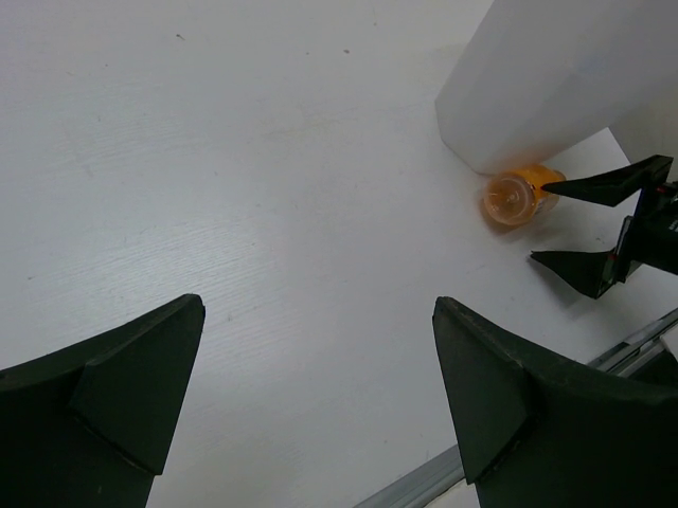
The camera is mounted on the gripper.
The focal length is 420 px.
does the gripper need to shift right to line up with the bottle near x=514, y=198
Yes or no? yes
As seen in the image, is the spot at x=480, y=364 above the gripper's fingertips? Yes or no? no
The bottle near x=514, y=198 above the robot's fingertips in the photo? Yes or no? yes
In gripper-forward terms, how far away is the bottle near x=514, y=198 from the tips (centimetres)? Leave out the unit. 27.4
